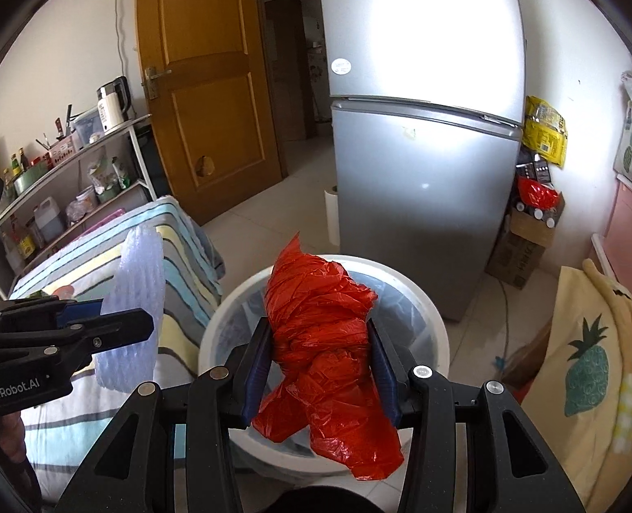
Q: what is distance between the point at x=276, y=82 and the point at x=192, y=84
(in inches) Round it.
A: 70 inches
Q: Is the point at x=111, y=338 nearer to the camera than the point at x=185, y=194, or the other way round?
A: the point at x=111, y=338
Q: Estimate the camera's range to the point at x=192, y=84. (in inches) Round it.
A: 39 inches
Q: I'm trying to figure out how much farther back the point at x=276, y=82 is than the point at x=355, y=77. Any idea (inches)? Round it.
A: 73 inches
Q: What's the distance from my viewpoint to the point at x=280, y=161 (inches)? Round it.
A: 67 inches
